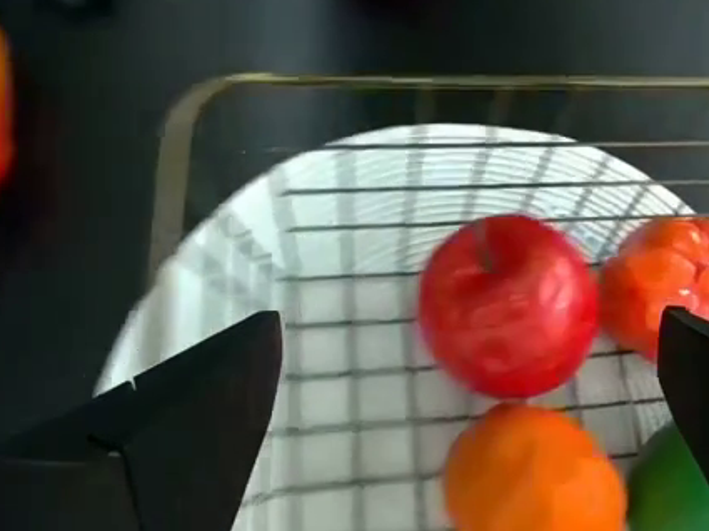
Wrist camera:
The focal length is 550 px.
Which of the red apple at [507, 294] and the basket is the camera farther from?
Answer:
The basket.
What's the red apple at [507, 294]'s width?
Answer:
2.9 in.
Q: distance between the red apple at [507, 294] and the basket at [307, 242]?
Answer:
5.0 in.
